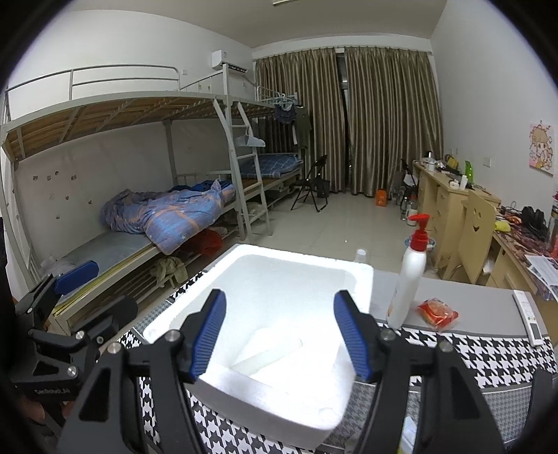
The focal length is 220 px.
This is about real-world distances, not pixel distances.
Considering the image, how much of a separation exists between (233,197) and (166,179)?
964mm

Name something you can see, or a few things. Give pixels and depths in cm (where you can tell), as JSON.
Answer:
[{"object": "white pump bottle", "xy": [408, 279], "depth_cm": 27.0}, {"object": "rumpled blue quilt", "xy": [174, 217], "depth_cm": 130.5}, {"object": "red packet", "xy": [437, 312], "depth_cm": 29.7}, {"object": "white foam box", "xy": [264, 401], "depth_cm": 10.3}, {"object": "remote", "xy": [530, 320]}, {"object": "pale roll", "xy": [268, 353], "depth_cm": 27.1}]

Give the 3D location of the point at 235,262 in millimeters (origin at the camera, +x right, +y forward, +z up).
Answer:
(-53, 253, -29)

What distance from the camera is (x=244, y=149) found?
2931mm

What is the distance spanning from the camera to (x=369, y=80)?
260.1 centimetres

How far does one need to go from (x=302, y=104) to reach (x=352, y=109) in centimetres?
88.6

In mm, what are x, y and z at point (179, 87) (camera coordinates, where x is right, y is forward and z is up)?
(-757, 1187, 1134)

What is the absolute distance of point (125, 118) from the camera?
133.9cm

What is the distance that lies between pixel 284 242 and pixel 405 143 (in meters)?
2.678

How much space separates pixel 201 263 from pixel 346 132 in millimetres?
3150

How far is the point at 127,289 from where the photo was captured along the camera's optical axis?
1.359 meters

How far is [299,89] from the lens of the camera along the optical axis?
3.154m

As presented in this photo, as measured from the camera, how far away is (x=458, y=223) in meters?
1.264

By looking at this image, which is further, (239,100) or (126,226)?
(239,100)

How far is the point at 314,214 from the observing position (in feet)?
9.439

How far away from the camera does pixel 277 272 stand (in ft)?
0.845

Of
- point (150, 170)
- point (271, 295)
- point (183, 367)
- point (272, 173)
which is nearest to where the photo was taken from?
point (183, 367)

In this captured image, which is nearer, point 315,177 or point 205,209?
point 205,209
